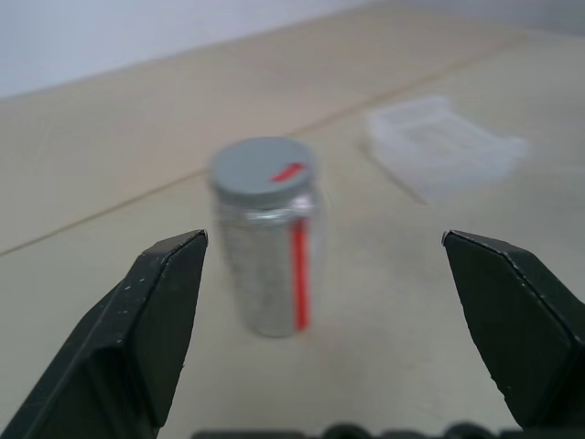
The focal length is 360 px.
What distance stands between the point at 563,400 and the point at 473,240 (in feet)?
0.13

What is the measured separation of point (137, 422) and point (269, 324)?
5.60 inches

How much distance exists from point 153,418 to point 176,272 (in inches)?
1.12

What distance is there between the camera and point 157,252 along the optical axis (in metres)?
0.08

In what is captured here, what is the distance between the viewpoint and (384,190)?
1.026 feet

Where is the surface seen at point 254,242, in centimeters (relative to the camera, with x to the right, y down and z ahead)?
(-1.7, 1.1, 16.8)

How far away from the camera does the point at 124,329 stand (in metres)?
0.06

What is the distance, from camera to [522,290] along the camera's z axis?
0.07m

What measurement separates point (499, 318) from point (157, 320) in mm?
72

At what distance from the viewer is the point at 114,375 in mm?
60

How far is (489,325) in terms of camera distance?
8.2cm

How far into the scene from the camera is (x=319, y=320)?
0.723 ft

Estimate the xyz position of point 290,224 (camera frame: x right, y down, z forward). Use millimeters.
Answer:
(-1, 2, 164)

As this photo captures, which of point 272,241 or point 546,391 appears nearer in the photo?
point 546,391

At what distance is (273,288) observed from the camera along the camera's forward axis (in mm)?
187

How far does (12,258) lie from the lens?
27.7cm

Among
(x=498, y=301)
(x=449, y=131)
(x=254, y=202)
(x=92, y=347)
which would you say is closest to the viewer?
(x=92, y=347)

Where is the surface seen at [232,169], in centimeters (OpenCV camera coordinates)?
(-2.7, -2.3, 16.5)

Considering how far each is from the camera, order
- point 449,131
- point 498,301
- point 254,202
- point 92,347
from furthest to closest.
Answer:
point 449,131
point 254,202
point 498,301
point 92,347

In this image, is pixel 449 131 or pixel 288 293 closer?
pixel 288 293

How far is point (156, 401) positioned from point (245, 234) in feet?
0.34

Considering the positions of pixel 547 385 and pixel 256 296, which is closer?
pixel 547 385
